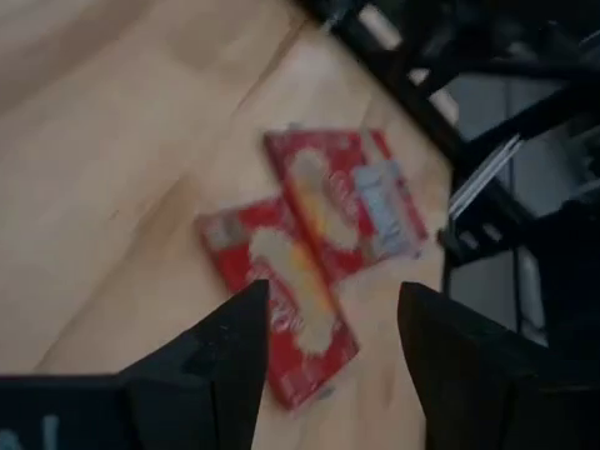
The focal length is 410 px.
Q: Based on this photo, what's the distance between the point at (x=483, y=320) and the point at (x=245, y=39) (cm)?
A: 44.6cm.
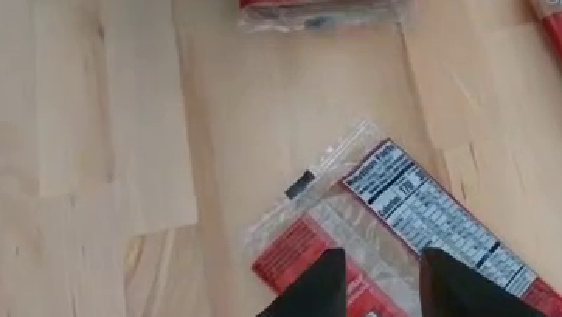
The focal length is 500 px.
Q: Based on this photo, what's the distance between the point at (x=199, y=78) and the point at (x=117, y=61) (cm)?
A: 5.5cm.
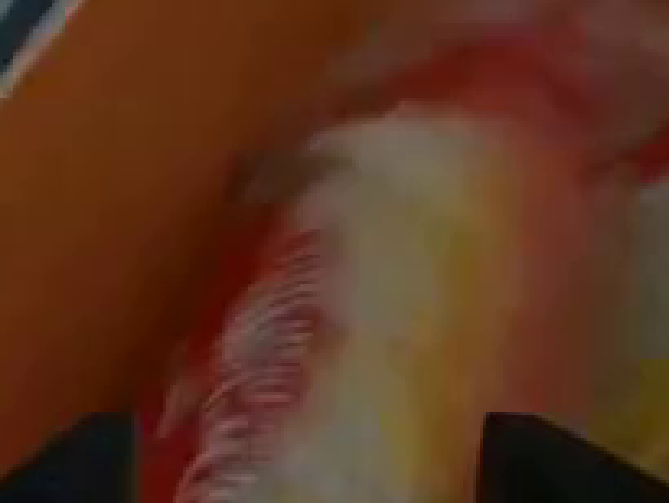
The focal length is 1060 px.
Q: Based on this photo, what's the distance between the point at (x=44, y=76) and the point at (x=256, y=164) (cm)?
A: 6.4cm.
